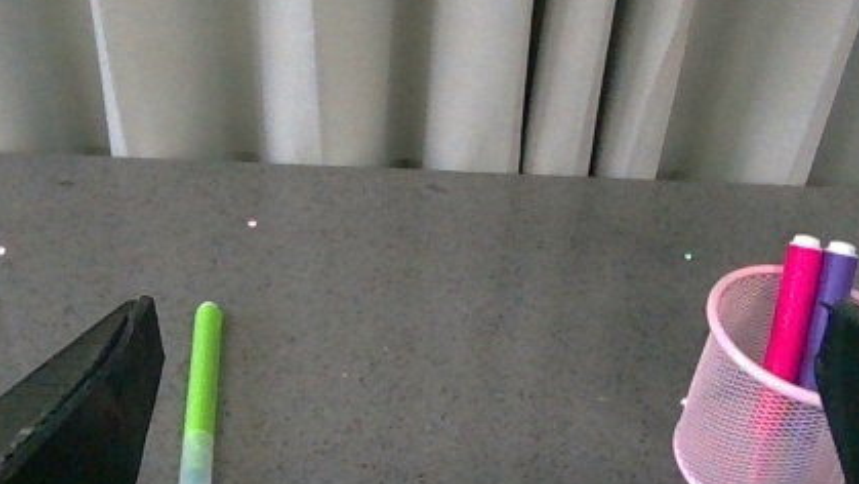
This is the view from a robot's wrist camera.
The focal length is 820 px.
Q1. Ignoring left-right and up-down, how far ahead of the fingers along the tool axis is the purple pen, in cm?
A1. 21.0

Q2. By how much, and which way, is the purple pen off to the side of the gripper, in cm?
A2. right by 18.2

